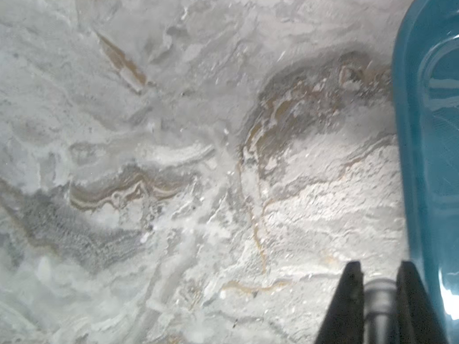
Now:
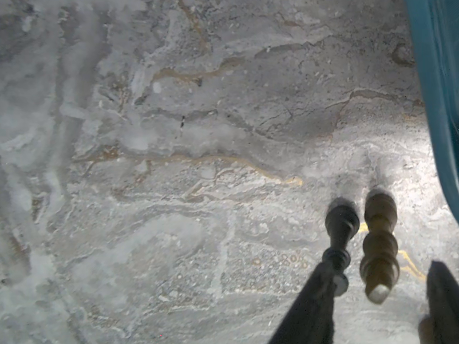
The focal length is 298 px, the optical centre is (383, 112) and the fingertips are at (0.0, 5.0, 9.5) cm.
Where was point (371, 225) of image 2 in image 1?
out of view
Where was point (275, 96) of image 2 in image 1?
[309, 312]
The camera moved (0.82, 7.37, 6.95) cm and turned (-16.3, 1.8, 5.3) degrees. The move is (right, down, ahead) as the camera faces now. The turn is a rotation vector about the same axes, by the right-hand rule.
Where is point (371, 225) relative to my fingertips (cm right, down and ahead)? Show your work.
Same point in image 1: out of view, so can't triangulate
Depth ≈ 14.5 cm
Right of the camera ≈ -0.6 cm
Down from the camera ≈ 5.2 cm
From the fingertips = (right, down, depth) − fingertips = (-0.6, 5.2, 14.5) − (0.0, 5.0, 9.5) = (-0.6, 0.2, 5.0) cm
Between the fingers? no
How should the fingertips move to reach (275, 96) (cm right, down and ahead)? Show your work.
Same point in image 1: (309, 312)
Lens distortion: small, but non-square pixels can throw off triangulation
Depth ≈ 14.8 cm
Right of the camera = (x − centre x) × depth ÷ focal length = (275 − 383) × 14.8 ÷ 298 = -5.4 cm
Down from the camera = (y − centre y) × depth ÷ focal length = (96 − 112) × 14.8 ÷ 298 = -0.8 cm
From the fingertips = (right, down, depth) − fingertips = (-5.4, -0.8, 14.8) − (0.0, 5.0, 9.5) = (-5.4, -5.8, 5.3) cm
Between the fingers? no
